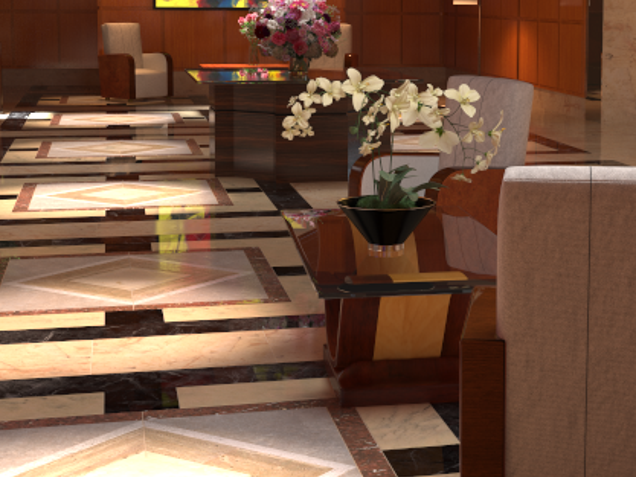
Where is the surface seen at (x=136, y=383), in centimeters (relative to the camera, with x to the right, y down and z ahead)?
(-62, 49, 484)

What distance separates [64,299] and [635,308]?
365cm

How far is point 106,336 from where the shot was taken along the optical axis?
550 centimetres

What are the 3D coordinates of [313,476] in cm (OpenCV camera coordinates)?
(-1, 66, 388)

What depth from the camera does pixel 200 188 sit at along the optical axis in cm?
955

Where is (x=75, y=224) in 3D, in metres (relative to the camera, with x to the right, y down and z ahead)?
(-1.39, -0.09, 8.10)

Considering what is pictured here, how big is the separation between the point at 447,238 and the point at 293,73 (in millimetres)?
5633

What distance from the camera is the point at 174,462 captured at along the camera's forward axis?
4032 millimetres

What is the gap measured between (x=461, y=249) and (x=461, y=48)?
50.6 ft

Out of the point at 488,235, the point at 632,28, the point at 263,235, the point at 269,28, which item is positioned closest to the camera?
the point at 488,235

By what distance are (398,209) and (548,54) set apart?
11682 mm

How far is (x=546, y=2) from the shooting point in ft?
51.3

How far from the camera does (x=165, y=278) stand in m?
6.58

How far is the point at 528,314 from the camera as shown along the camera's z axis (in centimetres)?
304

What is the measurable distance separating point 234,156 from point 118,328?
4.57m

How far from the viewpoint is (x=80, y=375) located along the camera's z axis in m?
4.95

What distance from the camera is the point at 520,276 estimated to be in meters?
3.02

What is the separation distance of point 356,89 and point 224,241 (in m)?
3.21

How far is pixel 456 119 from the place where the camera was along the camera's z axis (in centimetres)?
634

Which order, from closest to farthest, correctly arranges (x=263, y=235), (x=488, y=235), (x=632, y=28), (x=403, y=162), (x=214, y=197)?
(x=488, y=235), (x=403, y=162), (x=263, y=235), (x=214, y=197), (x=632, y=28)

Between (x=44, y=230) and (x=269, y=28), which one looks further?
(x=269, y=28)

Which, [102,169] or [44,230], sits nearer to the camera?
[44,230]

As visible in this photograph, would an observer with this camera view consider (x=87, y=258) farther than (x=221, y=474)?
Yes
